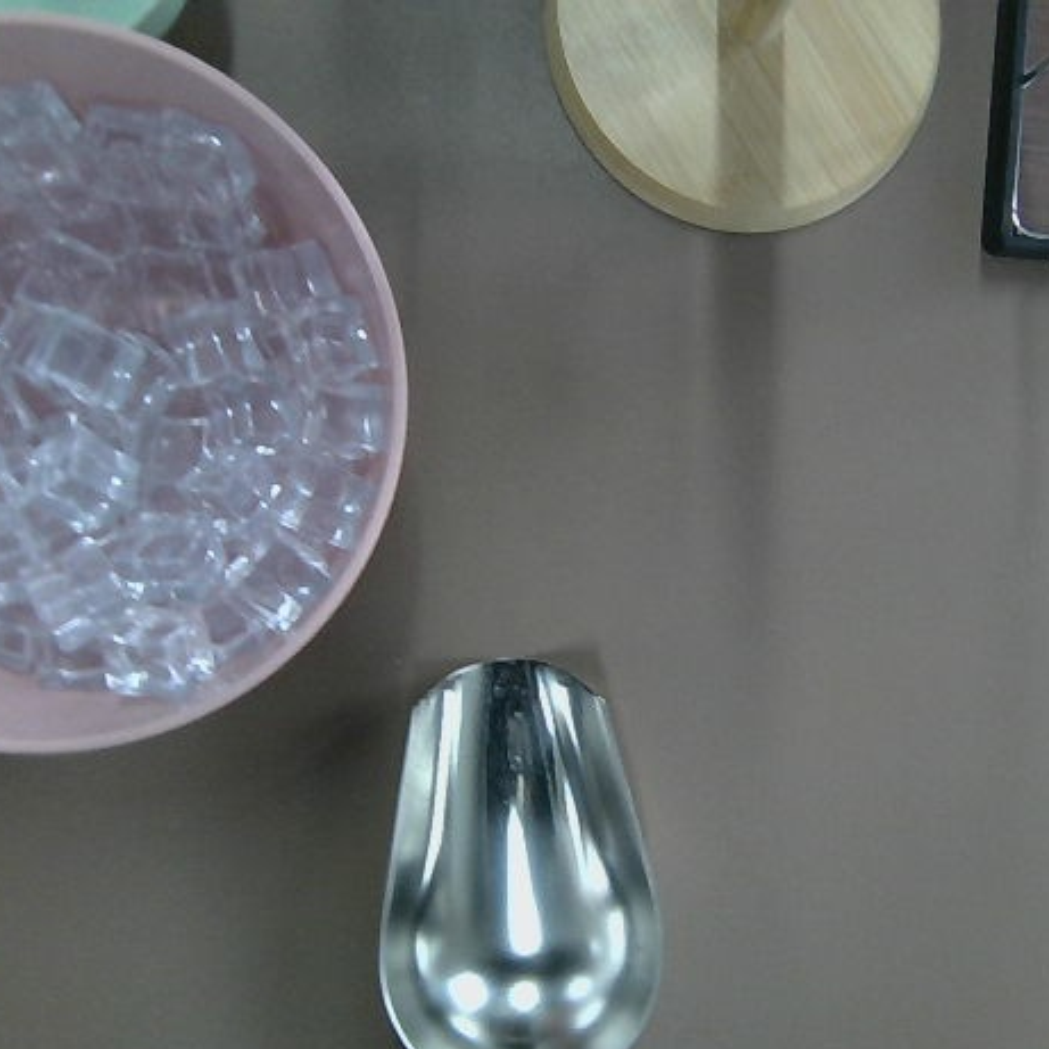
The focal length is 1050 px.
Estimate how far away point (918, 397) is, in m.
0.414
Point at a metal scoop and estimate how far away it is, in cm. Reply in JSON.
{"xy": [519, 920], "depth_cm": 37.3}
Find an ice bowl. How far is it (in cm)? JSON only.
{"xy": [96, 62], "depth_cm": 28.8}
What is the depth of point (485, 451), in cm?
39.5
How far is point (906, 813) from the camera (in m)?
0.421
